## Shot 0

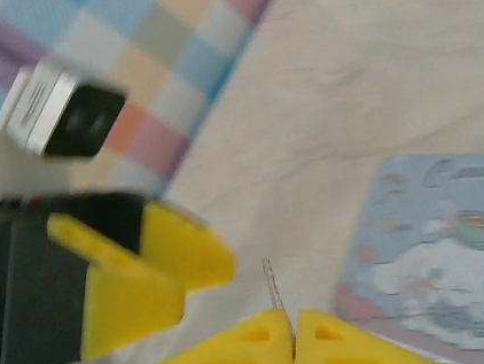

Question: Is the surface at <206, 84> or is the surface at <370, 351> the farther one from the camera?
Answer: The surface at <206, 84>.

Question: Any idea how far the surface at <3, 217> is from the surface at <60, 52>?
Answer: Approximately 23.7 in.

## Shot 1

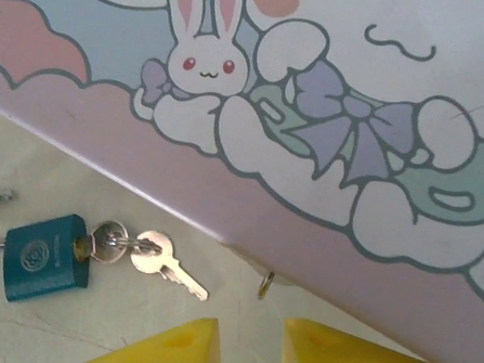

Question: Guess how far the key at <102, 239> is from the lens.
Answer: Approximately 5.7 in.

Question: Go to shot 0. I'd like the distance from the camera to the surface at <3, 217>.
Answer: Approximately 7.7 in.

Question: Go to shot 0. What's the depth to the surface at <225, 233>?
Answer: Approximately 23.2 in.

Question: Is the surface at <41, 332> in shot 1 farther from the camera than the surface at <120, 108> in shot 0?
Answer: No.

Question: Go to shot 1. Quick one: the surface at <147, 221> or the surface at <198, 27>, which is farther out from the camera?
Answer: The surface at <147, 221>.

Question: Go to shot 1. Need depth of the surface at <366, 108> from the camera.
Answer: Approximately 2.4 in.

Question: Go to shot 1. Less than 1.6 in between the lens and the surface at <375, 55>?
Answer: No.

